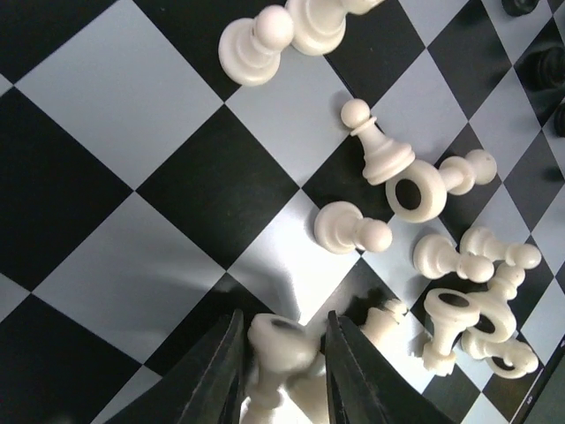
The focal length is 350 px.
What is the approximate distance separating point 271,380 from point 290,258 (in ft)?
0.110

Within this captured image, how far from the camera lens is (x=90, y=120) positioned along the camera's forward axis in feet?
0.253

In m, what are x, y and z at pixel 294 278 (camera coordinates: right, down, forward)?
(0.003, 0.019, 0.103)

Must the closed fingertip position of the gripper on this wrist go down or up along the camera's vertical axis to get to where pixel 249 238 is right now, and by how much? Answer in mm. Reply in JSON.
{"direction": "up", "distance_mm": 26}

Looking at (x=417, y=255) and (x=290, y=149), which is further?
(x=417, y=255)

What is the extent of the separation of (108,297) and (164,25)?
0.217ft

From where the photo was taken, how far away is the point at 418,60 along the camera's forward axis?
11.3cm

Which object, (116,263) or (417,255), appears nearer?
(116,263)

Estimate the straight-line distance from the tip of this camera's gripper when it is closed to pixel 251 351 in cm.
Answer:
1.3

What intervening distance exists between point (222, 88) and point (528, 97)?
0.409 ft

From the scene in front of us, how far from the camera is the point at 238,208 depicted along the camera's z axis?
0.094m

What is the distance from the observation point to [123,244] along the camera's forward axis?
8.3 centimetres

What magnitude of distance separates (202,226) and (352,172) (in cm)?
4.8

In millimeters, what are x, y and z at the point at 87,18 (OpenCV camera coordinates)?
(-43, -43, 75)

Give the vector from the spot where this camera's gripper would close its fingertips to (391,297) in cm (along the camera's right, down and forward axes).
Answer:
(3.7, -0.4, 2.4)

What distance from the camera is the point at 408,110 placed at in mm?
113

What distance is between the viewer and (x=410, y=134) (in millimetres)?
115

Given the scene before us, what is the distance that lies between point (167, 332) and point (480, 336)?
11.2 centimetres

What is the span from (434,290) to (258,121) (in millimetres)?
87

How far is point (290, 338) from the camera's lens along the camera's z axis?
9.2 cm

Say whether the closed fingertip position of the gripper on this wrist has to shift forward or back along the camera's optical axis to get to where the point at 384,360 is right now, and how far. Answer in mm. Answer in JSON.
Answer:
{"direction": "back", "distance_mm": 30}

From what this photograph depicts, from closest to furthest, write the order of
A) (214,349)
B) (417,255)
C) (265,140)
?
(214,349) → (265,140) → (417,255)

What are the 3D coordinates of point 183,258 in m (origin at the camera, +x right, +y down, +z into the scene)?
(-0.026, 0.011, 0.089)

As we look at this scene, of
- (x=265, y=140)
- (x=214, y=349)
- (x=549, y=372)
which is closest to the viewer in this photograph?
(x=214, y=349)

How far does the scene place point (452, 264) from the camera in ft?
0.369

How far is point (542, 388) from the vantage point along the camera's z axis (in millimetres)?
170
